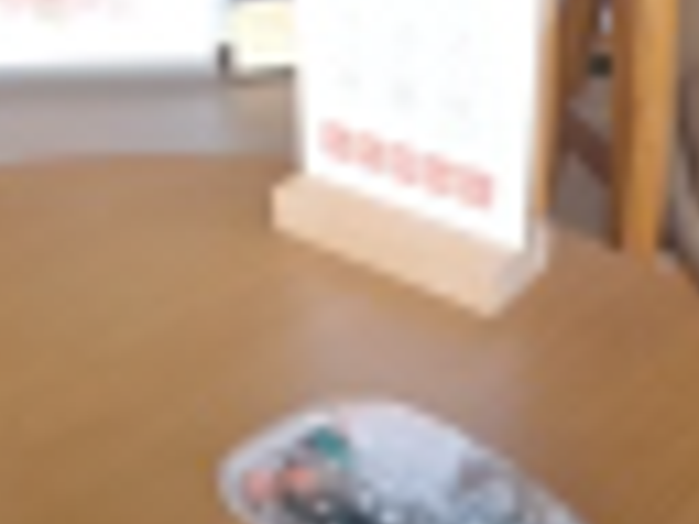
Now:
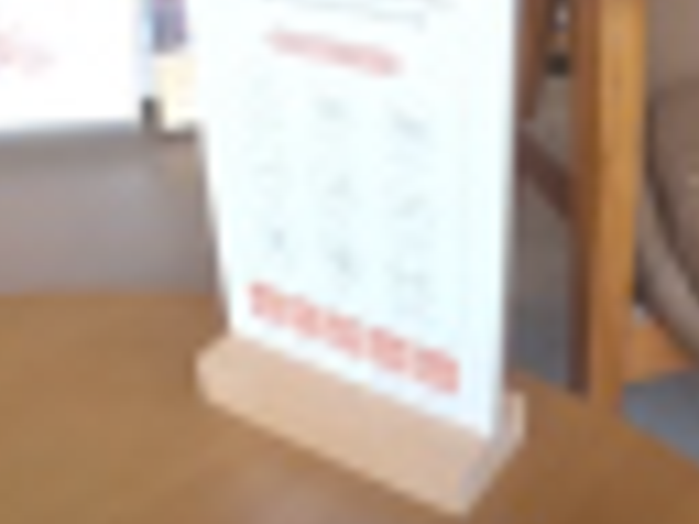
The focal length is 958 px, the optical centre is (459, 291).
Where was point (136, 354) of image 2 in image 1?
[216, 199]
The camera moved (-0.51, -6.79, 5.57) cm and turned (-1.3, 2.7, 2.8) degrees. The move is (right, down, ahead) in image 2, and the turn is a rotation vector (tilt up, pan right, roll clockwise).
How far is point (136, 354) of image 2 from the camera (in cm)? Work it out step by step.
Match in image 1: (216, 199)
Lens distortion: too large to triangulate
Depth by eye ≈ 35.0 cm
